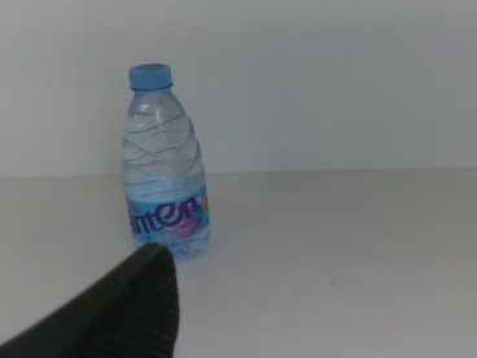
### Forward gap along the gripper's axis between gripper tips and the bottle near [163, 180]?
32.2cm in the pointing direction.

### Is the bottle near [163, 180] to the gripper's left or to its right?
Left.

